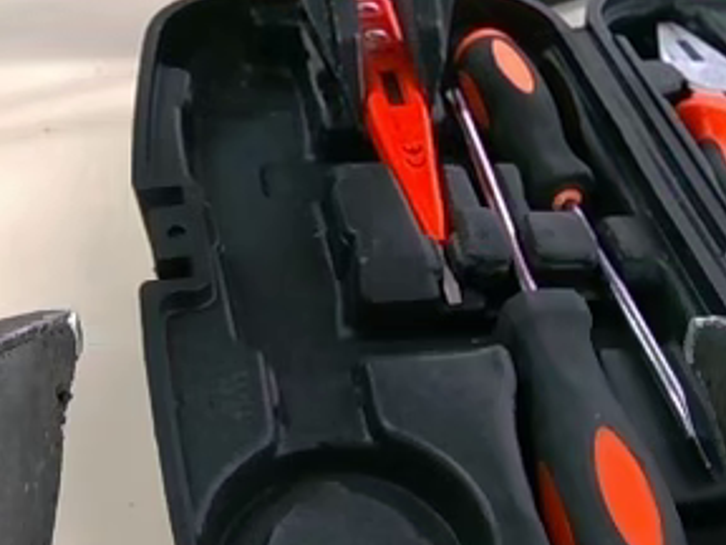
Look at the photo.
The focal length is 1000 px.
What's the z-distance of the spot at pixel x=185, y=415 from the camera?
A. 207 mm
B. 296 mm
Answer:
A
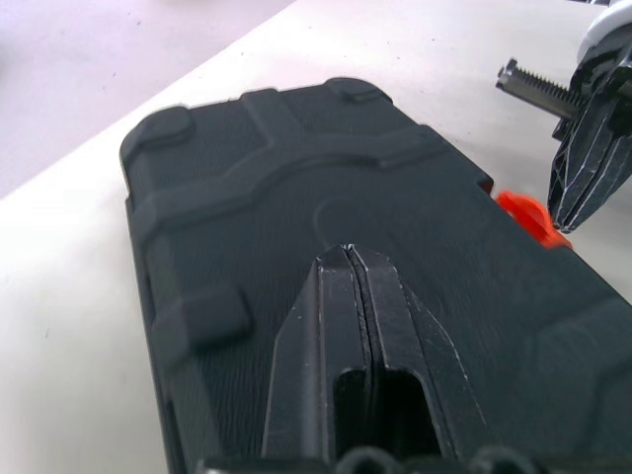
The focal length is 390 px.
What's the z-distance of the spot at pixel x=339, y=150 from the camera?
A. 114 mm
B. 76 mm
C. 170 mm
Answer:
C
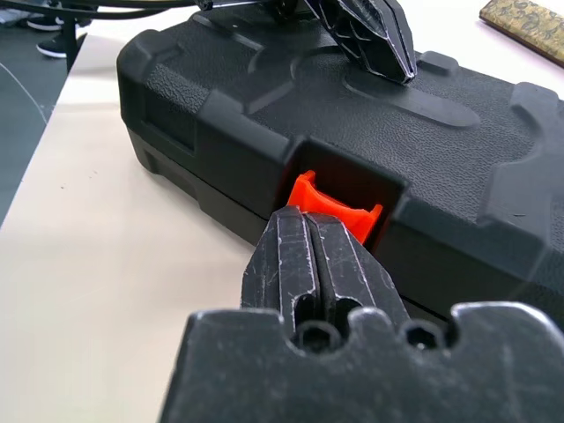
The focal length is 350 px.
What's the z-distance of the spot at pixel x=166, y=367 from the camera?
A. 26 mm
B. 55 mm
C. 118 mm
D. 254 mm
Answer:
C
